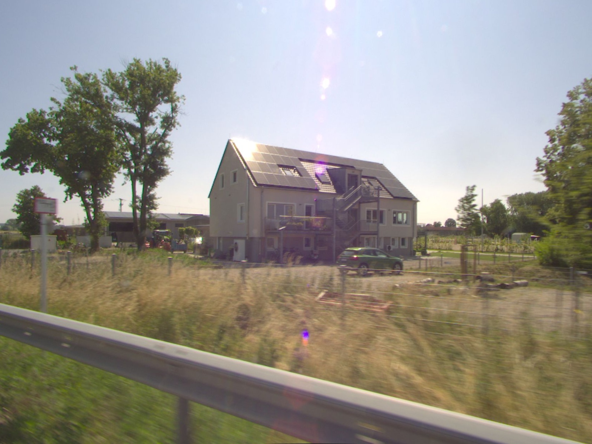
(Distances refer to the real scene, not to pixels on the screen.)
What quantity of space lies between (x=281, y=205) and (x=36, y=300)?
28.4m

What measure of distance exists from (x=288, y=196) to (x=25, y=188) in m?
47.1

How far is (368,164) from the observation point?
41823 millimetres

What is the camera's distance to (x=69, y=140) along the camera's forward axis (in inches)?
1223

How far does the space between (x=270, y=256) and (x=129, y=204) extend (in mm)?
14904

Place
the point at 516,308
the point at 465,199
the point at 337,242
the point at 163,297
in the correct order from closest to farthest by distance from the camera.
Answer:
the point at 163,297 < the point at 516,308 < the point at 465,199 < the point at 337,242

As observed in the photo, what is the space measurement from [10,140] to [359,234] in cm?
3229

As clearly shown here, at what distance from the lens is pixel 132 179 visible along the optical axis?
35271mm

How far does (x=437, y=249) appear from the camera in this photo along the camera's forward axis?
54.4 meters

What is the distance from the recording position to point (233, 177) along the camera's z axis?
33.4 meters

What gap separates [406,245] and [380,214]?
16.1 feet

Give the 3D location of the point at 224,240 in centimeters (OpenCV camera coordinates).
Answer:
(-697, 177, 3565)

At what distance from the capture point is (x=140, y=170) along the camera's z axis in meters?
36.5

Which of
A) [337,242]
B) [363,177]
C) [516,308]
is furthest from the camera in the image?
[363,177]

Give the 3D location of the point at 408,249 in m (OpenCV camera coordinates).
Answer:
(12.23, 2.86, 38.91)

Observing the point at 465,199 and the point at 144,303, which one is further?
the point at 465,199

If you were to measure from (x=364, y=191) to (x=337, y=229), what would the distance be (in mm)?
4255

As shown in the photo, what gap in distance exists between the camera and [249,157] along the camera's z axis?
3211 centimetres

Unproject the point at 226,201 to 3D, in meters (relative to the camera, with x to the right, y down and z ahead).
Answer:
(-6.51, -1.87, 34.46)

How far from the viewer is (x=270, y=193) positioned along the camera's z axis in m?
29.9

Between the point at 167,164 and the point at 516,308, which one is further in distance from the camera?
the point at 167,164

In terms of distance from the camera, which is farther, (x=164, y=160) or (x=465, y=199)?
(x=164, y=160)

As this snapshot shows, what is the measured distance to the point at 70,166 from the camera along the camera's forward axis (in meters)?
35.3
